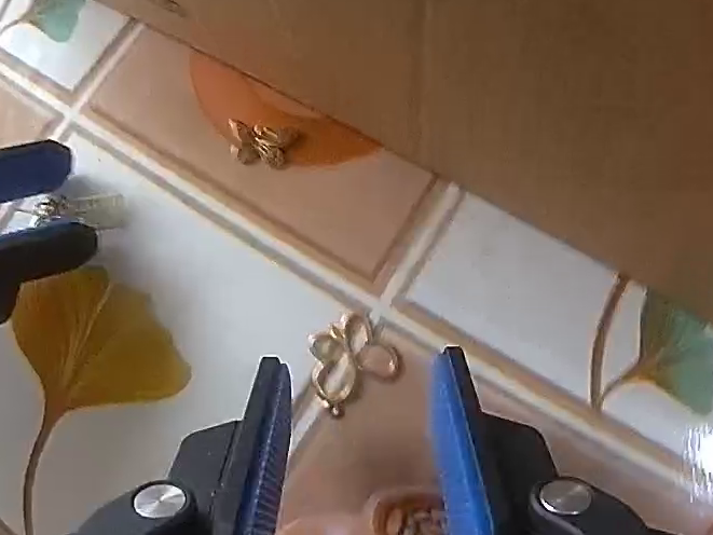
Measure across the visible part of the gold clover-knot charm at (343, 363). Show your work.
Real span ≈ 2.3 cm
Endpoints: (309, 387), (384, 337)
Span in pixels = √((384 − 309)² + (387 − 337)²) = 90 px
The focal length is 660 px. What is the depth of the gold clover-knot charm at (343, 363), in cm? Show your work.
Distance from the camera = focal length × real span ÷ span in pixels = 660 × 2.3 ÷ 90 = 16.9 cm
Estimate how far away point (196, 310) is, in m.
0.173
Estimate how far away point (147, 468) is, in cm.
16.1
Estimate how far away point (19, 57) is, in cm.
20.5
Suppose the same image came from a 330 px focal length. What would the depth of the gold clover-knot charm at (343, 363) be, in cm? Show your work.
Distance from the camera = focal length × real span ÷ span in pixels = 330 × 2.3 ÷ 90 = 8.4 cm
